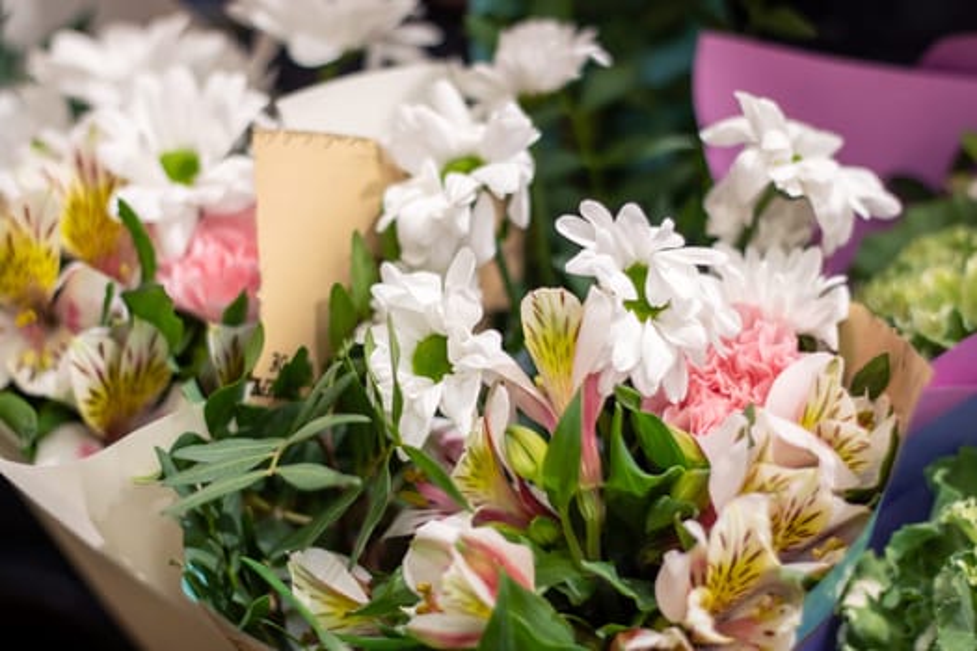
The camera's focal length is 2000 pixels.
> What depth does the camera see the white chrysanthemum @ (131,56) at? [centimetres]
About 78.9 cm.
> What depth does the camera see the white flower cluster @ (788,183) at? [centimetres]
About 66.0 cm.
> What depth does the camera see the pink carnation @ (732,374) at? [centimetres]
About 62.7 cm.
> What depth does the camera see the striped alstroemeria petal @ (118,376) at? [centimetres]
About 67.5 cm.
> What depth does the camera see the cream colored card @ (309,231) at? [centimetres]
About 68.7 cm.
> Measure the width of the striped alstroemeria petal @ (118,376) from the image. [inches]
About 1.3 in.
